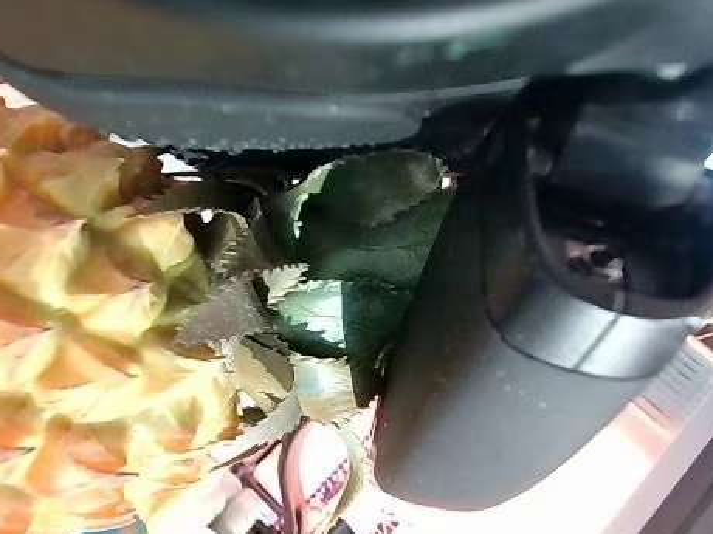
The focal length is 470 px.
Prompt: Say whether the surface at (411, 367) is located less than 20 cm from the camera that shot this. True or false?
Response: true

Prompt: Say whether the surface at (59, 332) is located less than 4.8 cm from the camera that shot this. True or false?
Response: false

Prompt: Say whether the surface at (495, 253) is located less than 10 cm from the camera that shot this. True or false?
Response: true

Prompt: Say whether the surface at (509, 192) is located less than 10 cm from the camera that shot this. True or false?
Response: true

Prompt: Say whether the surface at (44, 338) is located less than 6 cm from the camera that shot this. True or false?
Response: false

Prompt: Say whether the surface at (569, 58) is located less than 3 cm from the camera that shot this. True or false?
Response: false

